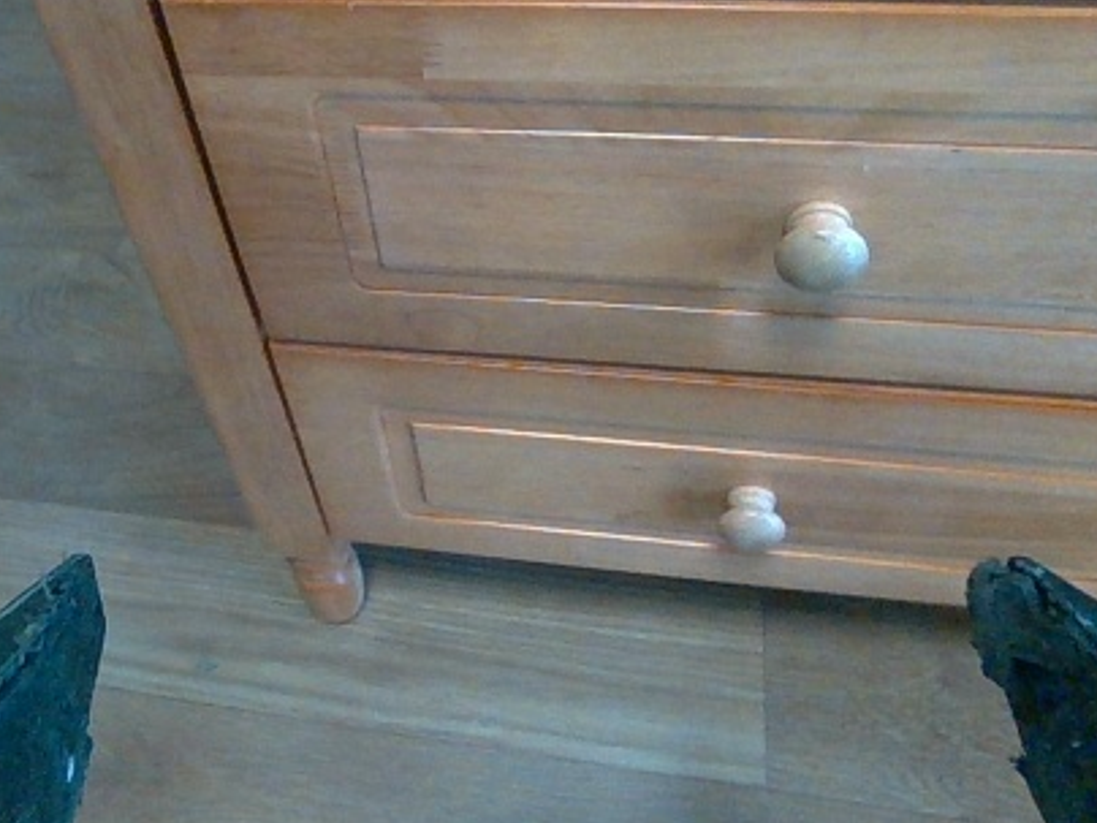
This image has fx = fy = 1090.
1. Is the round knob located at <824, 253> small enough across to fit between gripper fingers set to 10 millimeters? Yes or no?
no
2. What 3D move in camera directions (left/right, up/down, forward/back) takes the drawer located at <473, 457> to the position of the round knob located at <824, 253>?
right 92 millimeters / up 72 millimeters / back 146 millimeters
